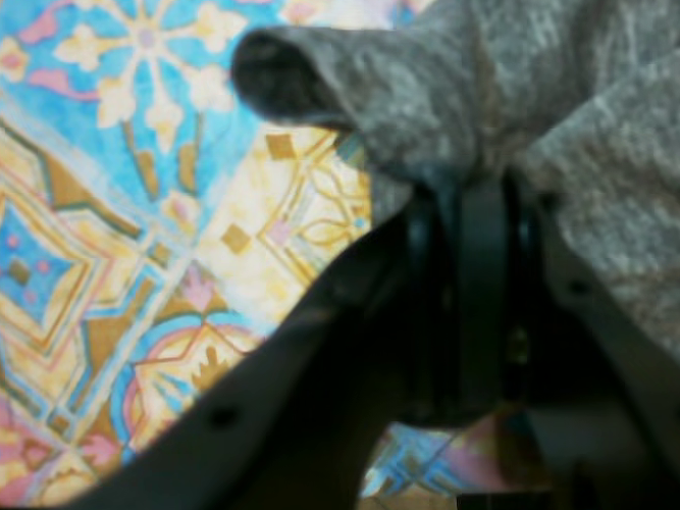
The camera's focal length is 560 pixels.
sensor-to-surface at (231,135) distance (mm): 184
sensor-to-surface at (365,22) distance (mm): 161
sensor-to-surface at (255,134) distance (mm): 181
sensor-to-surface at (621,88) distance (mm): 120
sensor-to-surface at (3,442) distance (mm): 243
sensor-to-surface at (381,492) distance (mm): 197
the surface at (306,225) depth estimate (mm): 181
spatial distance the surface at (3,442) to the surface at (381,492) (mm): 145
